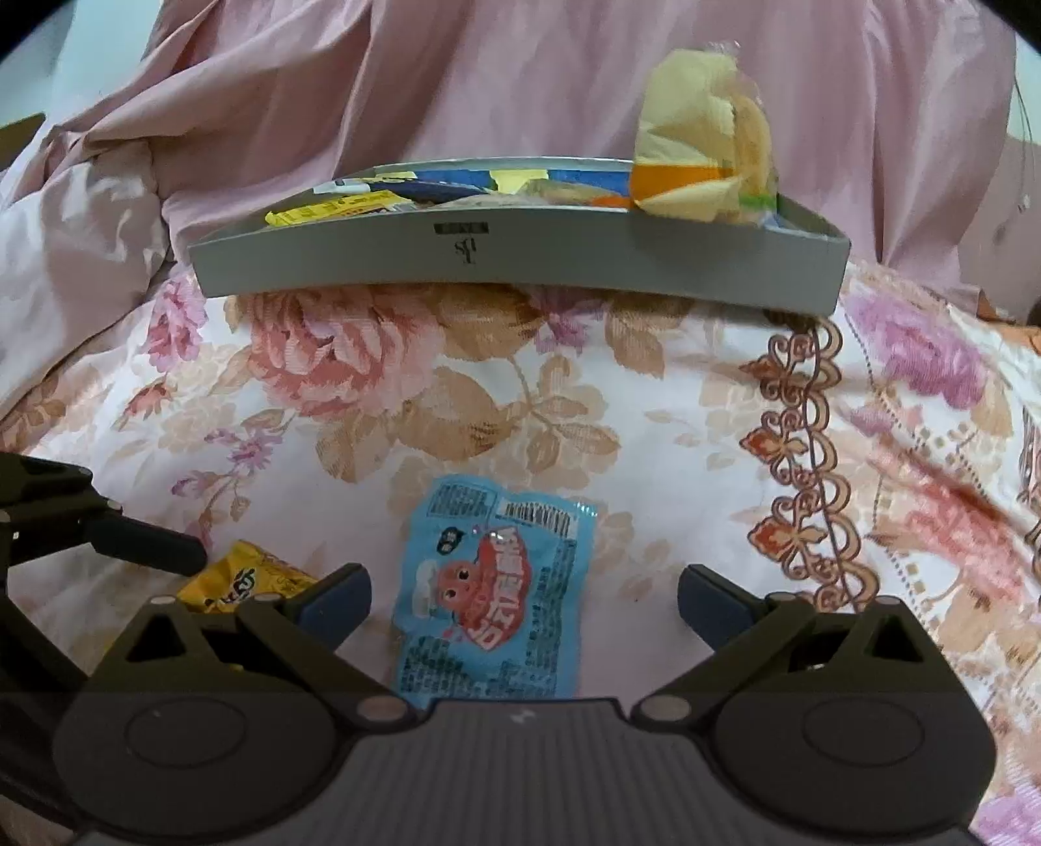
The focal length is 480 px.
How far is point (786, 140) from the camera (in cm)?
37.3
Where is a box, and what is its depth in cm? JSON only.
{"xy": [793, 269], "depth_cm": 16.1}
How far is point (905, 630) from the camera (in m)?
0.063
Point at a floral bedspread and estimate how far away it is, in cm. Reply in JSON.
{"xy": [858, 453], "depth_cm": 18.9}
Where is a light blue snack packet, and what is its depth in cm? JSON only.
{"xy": [493, 571], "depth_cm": 14.9}
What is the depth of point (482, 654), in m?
0.131
